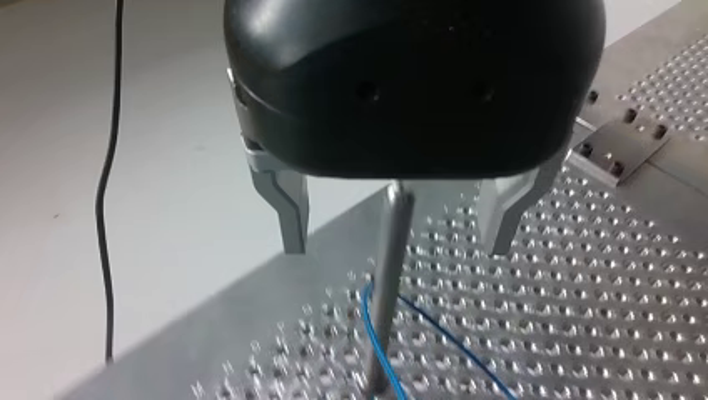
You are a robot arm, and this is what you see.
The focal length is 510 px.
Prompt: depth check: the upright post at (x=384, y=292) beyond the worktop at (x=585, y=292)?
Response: No

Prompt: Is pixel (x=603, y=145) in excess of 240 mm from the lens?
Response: Yes

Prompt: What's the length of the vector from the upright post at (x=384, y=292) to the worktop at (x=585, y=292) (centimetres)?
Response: 19.1

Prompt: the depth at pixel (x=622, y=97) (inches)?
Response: 20.2

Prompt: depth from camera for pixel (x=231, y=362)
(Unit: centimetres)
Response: 31.0

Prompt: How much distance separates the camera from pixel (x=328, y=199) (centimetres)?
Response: 40.6

